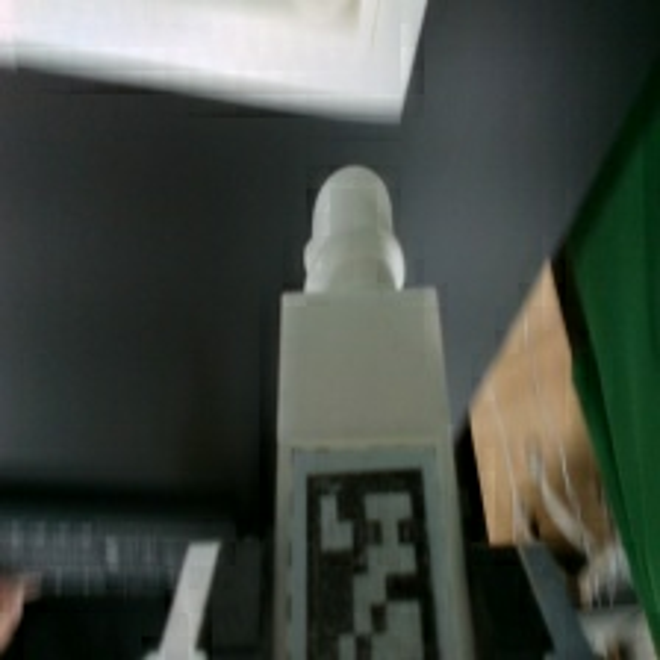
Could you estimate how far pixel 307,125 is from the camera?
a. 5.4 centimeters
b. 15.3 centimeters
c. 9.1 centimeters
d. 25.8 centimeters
d. 25.8 centimeters
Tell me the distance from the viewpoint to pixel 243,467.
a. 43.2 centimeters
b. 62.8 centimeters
a. 43.2 centimeters
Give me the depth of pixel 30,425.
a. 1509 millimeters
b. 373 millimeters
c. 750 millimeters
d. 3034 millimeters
b. 373 millimeters
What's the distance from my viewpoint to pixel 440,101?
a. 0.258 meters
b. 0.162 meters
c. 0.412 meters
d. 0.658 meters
a. 0.258 meters
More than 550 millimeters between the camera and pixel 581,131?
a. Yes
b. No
b. No
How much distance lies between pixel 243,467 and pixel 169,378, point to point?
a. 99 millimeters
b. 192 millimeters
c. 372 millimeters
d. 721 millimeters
a. 99 millimeters
